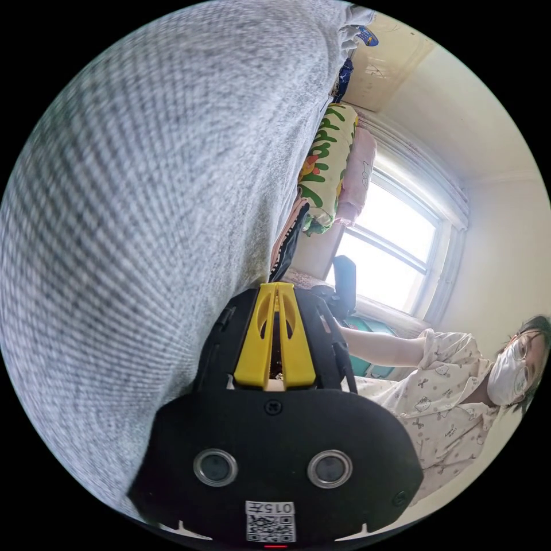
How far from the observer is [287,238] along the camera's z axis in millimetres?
578
